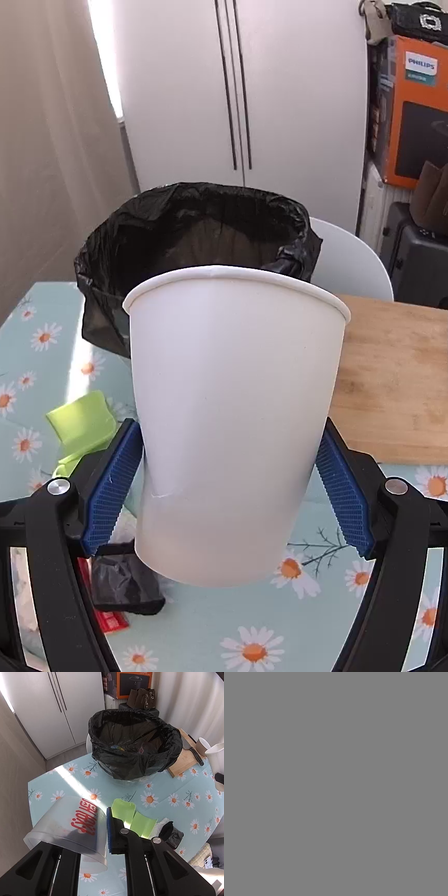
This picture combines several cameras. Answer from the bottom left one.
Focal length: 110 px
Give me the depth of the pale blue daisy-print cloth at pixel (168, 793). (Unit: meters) Looks like 0.36 meters.
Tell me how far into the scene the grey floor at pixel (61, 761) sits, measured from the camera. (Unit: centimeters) It's 133 centimeters away.
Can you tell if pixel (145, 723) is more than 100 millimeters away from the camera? Yes.
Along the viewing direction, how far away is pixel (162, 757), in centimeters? About 21 centimeters.
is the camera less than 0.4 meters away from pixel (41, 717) No.
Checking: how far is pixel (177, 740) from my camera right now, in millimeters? Around 216 millimeters.
